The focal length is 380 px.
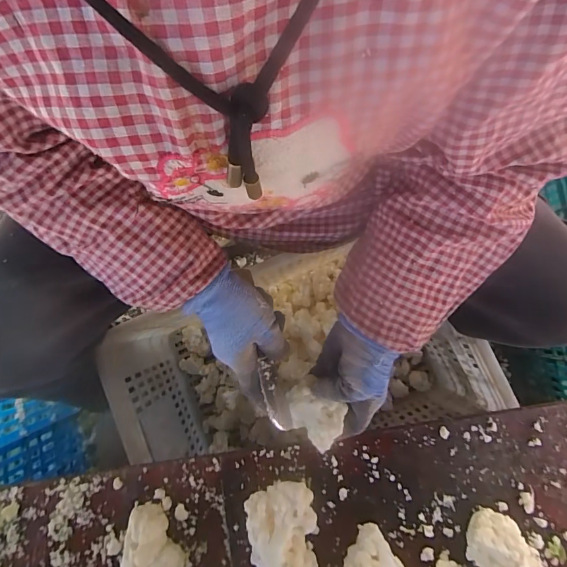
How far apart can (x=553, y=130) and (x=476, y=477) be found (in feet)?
1.156

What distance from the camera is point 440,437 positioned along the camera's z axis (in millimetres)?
417

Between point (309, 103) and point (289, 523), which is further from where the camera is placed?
point (289, 523)

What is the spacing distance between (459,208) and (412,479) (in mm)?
296

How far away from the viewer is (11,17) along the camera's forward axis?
0.444 feet

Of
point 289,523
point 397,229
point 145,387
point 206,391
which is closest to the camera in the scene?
point 397,229

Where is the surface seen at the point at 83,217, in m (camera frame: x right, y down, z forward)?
(-0.160, -0.054, 0.305)

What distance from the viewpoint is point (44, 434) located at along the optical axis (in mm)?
668

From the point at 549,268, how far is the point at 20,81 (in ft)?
1.400

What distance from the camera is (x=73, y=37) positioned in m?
0.136

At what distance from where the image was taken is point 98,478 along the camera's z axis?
431 millimetres

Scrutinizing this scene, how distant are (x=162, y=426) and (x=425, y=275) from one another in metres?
0.491

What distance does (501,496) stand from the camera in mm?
409

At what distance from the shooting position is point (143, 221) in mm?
318

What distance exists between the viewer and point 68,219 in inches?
12.07

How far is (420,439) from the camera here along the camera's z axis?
41.8 cm

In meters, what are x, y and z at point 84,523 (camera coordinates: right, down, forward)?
(-0.209, 0.251, 0.426)

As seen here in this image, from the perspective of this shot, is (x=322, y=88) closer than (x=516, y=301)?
Yes

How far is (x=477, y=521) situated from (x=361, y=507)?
113 millimetres

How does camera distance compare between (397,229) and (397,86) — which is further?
(397,229)

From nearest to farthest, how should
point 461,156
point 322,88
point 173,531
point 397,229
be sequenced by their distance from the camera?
point 322,88
point 461,156
point 397,229
point 173,531

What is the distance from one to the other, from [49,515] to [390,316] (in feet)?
1.368

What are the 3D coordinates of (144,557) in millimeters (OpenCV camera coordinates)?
(-128, 252, 375)
